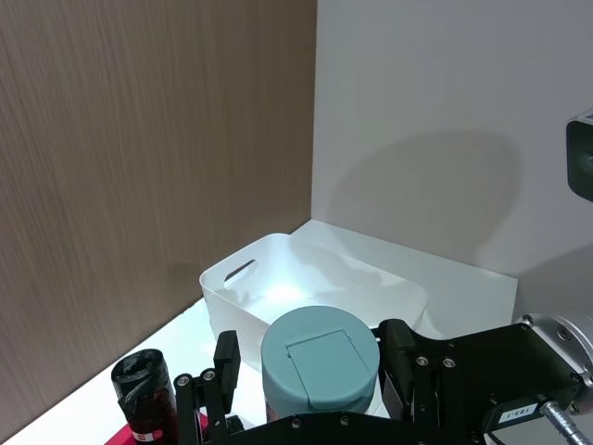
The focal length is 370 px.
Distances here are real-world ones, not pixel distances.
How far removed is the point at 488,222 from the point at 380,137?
27.9 cm

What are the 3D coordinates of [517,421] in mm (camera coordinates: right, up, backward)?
(114, -107, -189)

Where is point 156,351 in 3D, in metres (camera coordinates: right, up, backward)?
(-0.138, -0.131, -0.353)

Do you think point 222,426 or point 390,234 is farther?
point 390,234

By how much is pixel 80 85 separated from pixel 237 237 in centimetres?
39.3

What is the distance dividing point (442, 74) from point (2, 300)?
0.743 m

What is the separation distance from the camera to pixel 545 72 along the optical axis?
23.24 inches

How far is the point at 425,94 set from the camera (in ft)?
2.292

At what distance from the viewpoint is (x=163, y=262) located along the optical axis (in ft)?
1.915

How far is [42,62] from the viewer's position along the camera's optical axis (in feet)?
1.226

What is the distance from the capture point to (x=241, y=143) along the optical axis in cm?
66.6

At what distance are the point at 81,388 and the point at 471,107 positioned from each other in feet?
2.556

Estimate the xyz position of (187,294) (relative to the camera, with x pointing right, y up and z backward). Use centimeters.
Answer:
(-19.7, -13.7, -64.9)

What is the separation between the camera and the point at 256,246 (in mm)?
633

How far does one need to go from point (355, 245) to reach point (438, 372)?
70.6 centimetres

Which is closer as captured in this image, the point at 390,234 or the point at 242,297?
the point at 242,297

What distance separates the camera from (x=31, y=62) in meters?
0.366

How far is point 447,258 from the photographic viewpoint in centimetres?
80.1

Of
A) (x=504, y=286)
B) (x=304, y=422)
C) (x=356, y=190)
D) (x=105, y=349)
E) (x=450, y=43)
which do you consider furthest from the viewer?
(x=356, y=190)

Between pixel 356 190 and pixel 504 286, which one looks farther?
pixel 356 190

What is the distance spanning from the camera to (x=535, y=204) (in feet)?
2.195

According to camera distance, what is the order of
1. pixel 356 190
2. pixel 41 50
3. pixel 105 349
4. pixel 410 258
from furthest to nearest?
1. pixel 356 190
2. pixel 410 258
3. pixel 105 349
4. pixel 41 50

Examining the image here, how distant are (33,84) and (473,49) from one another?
651 millimetres
